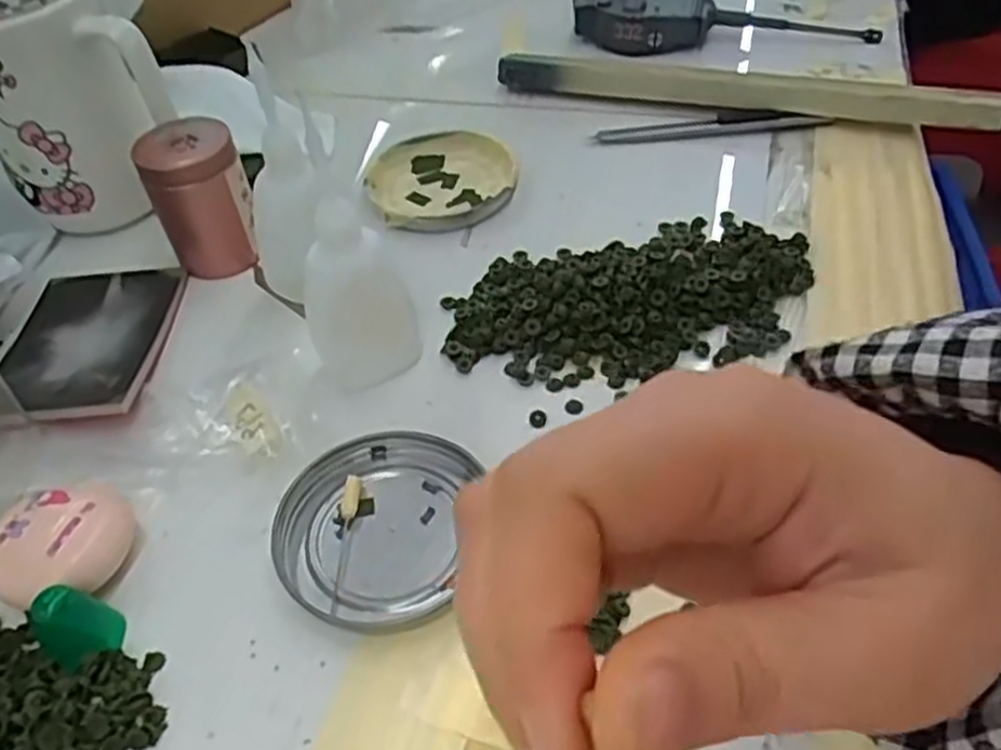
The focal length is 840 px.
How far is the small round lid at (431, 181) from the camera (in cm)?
45.0
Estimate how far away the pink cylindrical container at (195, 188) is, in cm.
40.0
